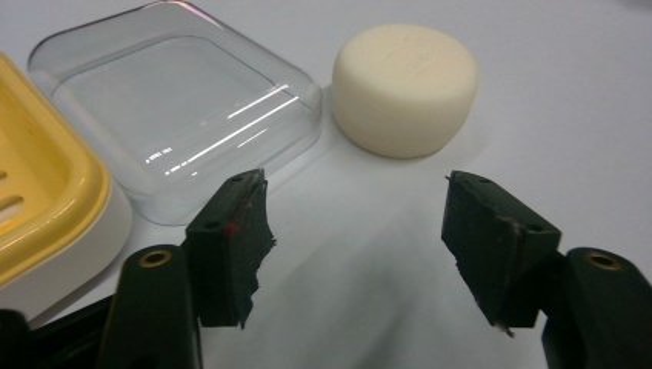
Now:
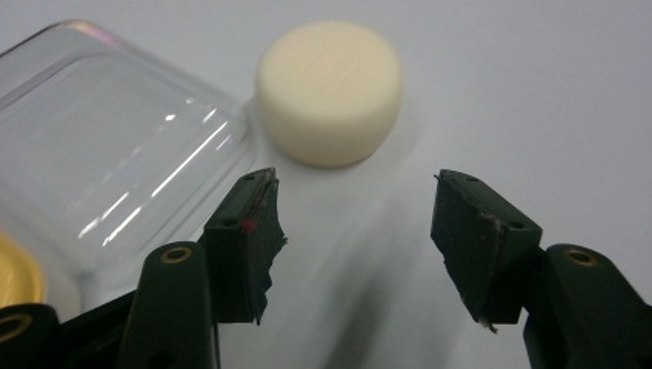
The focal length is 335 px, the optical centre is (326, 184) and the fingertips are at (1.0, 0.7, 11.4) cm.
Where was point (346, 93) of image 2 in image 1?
[423, 78]
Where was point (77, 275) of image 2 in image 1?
[136, 196]
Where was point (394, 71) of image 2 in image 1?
[471, 69]
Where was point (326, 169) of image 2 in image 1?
[387, 159]
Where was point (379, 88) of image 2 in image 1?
[455, 79]
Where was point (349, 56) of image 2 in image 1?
[429, 50]
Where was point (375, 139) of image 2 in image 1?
[443, 132]
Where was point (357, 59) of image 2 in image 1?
[436, 53]
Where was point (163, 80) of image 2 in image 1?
[246, 62]
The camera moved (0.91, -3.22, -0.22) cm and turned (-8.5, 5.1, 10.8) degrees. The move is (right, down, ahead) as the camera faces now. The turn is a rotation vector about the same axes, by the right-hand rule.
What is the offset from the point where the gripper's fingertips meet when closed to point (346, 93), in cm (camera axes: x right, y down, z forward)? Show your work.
Match in image 1: (423, 78)
Lens distortion: small
Without the rotation = (423, 78) rotated by (8.5, -5.1, -10.8) degrees = (370, 8)
Shift in y = 8 − 93 = -85 px
Pixels from centre = 8 − 184 = -176 px
Depth = (focal length × move down − pixels from centre × move ahead) / shift = (335 × (-3.22) − (-176) × (-0.22)) / (-85) = (-1078.7 − 38.72) / (-85) = -1117.42 / (-85) = 13.1 cm
Right of the camera = (x − centre x) × depth / focal length = (346 − 326) × 13.1 / 335 = 0.8 cm
Down from the camera = (y − centre y) × depth / focal length = (93 − 184) × 13.1 / 335 = -3.6 cm
Offset = (right, down, depth) − fingertips = (0.8, -3.6, 13.1) − (1.0, 0.7, 11.4) = (-0.2, -4.3, 1.7) cm
Would closing now pinch that exact spot? no
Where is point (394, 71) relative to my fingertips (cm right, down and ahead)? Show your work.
Match in image 1: (471, 69)
Lens distortion: small
Without the rotation = (471, 69) rotated by (8.5, -5.1, -10.8) degrees = (416, -9)
Shift in y = -9 − 71 = -80 px
Pixels from centre = -9 − 184 = -193 px
Depth = (focal length × move down − pixels from centre × move ahead) / shift = (335 × (-3.22) − (-193) × (-0.22)) / (-80) = (-1078.7 − 42.46) / (-80) = -1121.16 / (-80) = 14.0 cm
Right of the camera = (x − centre x) × depth / focal length = (394 − 326) × 14.0 / 335 = 2.8 cm
Down from the camera = (y − centre y) × depth / focal length = (71 − 184) × 14.0 / 335 = -4.7 cm
Offset = (right, down, depth) − fingertips = (2.8, -4.7, 14.0) − (1.0, 0.7, 11.4) = (1.8, -5.4, 2.6) cm
Would closing now pinch that exact spot? no
